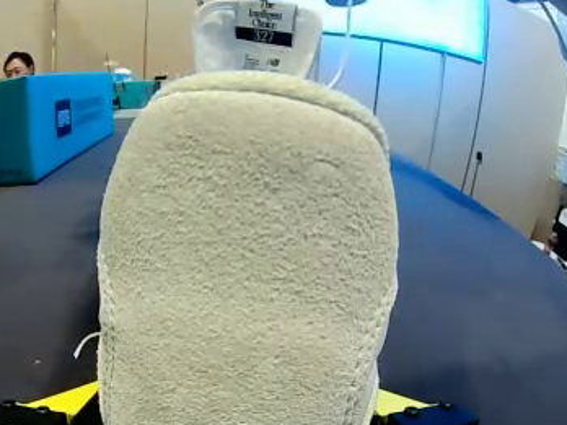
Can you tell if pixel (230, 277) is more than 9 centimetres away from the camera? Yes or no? No.
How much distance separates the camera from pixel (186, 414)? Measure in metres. Approximately 0.055 metres.
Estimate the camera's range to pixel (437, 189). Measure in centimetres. Approximately 52.3 centimetres.
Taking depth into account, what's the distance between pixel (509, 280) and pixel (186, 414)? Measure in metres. Approximately 0.316 metres.
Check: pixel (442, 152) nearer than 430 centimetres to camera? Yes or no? Yes.
